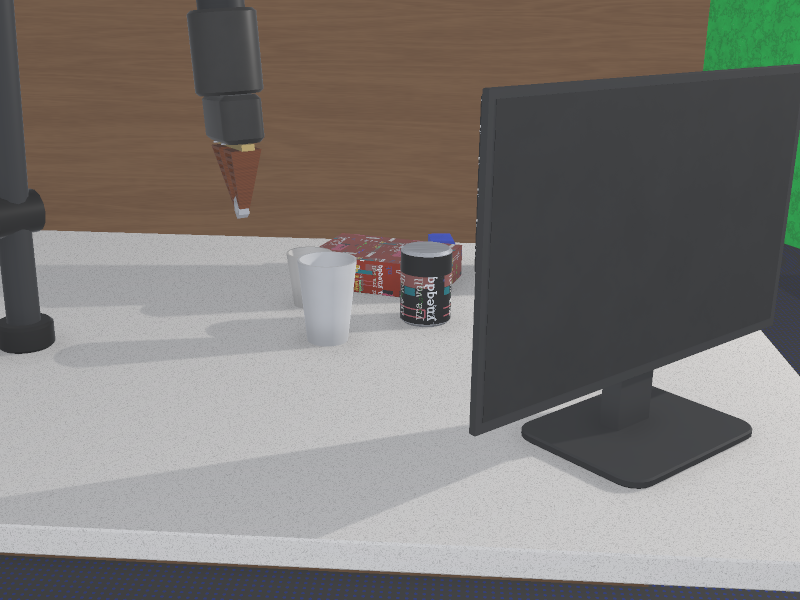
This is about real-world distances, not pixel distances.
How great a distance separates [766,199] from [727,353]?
0.274 meters

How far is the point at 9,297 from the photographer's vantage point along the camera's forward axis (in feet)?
4.216

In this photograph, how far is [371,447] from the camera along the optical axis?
1050 millimetres

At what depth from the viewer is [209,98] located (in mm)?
931

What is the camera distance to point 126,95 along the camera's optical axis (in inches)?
77.08

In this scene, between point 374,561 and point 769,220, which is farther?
point 769,220

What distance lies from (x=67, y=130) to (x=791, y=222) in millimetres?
4168

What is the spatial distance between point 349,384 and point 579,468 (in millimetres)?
325

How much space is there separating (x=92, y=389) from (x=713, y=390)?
2.476ft

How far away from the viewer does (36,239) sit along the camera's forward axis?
185.9 centimetres

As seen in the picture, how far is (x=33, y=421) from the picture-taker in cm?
109.9

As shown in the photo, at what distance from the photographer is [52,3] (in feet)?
6.274

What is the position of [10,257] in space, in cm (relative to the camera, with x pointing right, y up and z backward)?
(-50.0, 5.5, -126.7)

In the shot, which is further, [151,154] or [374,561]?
[151,154]

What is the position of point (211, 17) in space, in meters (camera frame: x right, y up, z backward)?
(-0.168, 0.252, -0.880)

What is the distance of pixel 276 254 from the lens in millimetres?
1781

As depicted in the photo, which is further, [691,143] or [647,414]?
[647,414]
